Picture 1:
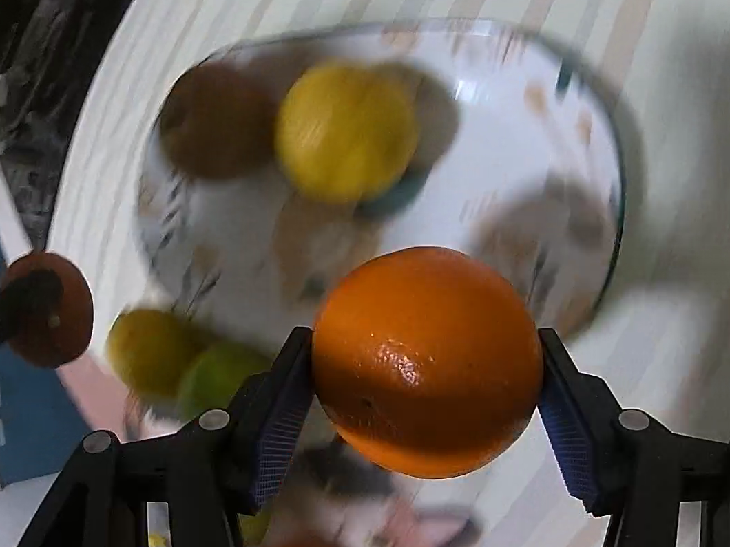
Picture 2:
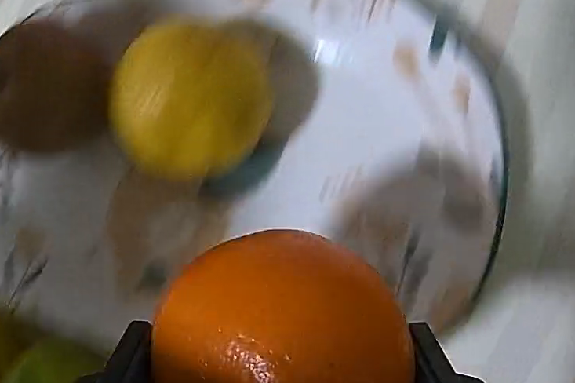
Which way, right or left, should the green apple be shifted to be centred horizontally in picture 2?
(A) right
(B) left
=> (A)
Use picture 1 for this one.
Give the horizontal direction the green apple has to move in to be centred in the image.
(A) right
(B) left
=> (A)
